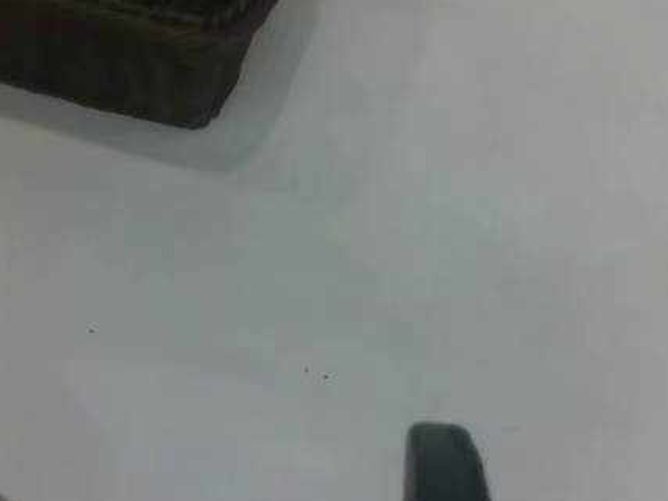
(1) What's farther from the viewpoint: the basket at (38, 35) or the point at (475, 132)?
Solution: The point at (475, 132)
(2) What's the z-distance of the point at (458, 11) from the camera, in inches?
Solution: 23.9 in
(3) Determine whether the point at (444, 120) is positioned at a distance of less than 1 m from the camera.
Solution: Yes
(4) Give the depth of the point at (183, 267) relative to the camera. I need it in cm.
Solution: 49.0 cm
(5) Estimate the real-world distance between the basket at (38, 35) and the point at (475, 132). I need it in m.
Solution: 0.248 m
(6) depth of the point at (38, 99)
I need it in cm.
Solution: 53.3 cm
